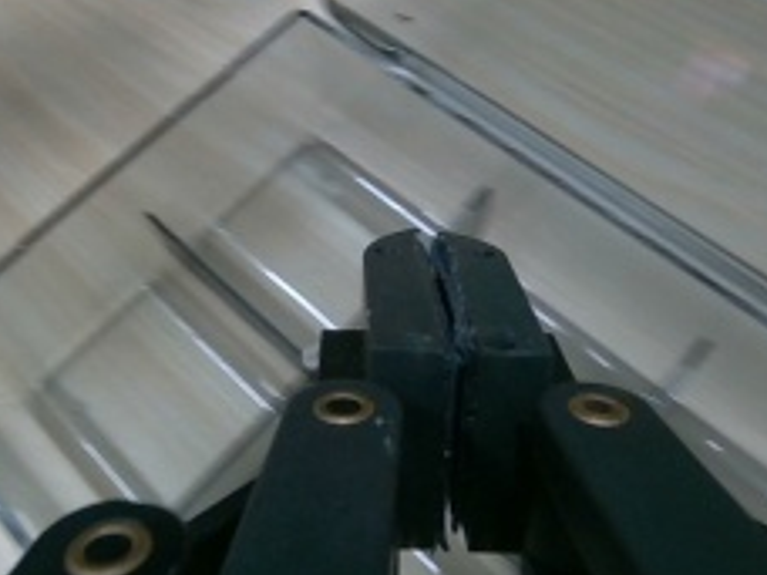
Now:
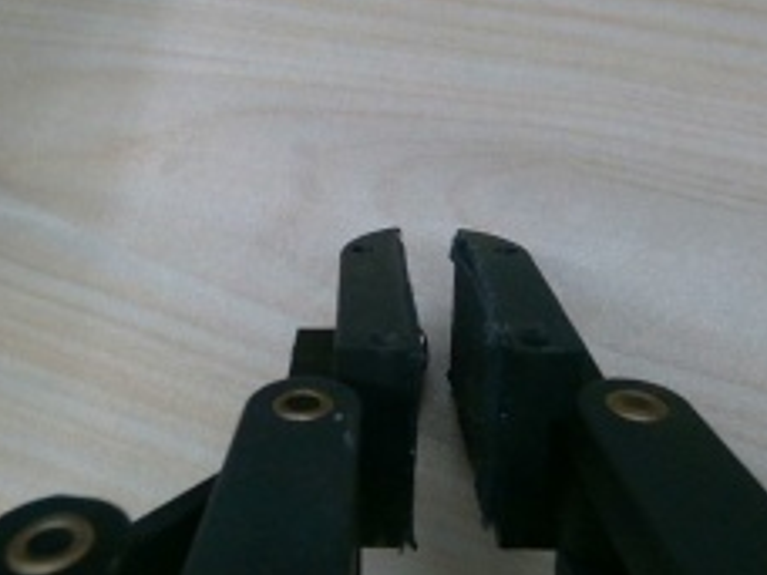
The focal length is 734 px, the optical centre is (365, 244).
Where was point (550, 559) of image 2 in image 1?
on the gripper
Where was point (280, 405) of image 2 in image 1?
on the gripper
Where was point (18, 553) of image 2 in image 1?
on the gripper
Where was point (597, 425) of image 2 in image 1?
on the gripper
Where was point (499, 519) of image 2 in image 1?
on the gripper
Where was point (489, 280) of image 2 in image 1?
on the gripper
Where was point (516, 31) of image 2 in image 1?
out of view
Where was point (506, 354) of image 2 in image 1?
on the gripper
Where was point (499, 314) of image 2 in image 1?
on the gripper
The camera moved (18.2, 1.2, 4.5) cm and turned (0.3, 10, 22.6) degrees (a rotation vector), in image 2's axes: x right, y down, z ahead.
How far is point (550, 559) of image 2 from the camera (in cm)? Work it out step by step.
In image 1: it moves with the camera, so can't triangulate
Depth ~ 9.8 cm
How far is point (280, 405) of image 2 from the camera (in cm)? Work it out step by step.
In image 1: it moves with the camera, so can't triangulate
Depth ~ 7.0 cm
